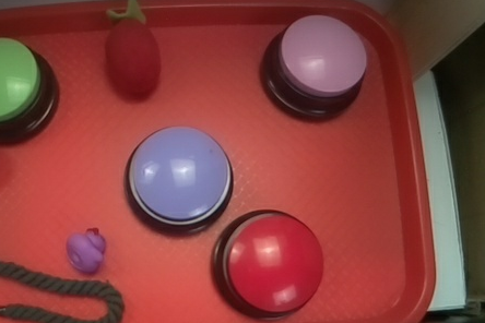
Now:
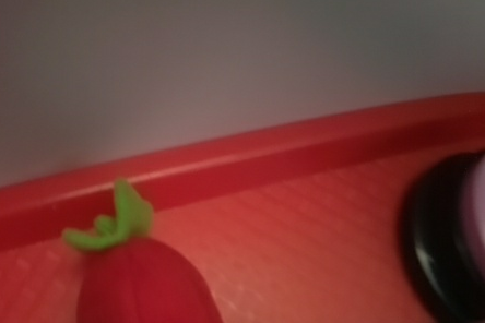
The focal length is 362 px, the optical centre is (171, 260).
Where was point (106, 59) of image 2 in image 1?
out of view
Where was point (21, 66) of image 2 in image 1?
out of view
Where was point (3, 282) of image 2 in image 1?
[90, 38]
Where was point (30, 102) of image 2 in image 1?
out of view
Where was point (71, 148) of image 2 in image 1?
out of view
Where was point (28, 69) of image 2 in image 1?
out of view
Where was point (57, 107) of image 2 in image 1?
out of view
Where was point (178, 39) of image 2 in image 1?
out of view
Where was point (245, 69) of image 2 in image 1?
out of view
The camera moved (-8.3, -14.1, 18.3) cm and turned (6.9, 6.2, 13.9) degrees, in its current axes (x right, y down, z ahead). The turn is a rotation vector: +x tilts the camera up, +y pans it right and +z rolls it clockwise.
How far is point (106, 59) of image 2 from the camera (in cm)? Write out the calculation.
Same point in image 1: out of view, so can't triangulate
Depth by eye ≈ 9.6 cm
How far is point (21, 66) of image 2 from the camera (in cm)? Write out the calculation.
Same point in image 1: out of view, so can't triangulate
Depth by eye ≈ 9.0 cm
